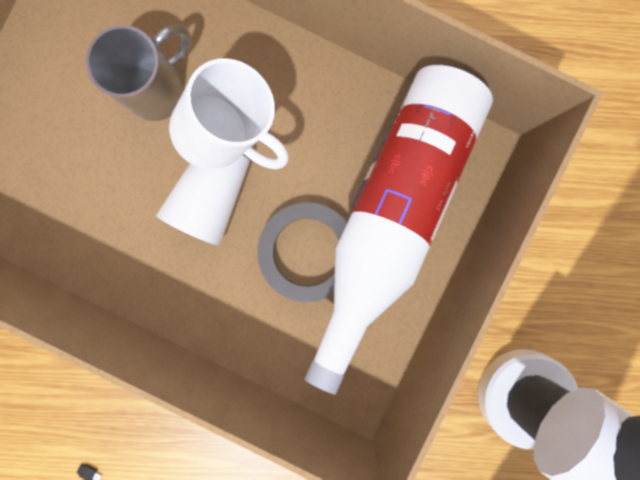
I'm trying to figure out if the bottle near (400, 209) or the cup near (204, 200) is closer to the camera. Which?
The bottle.
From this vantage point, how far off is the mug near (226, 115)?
554 millimetres.
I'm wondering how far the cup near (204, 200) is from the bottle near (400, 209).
210 millimetres.
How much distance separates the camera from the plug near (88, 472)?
611 millimetres.
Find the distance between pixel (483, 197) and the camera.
617 millimetres.
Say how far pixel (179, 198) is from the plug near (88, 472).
335 millimetres.
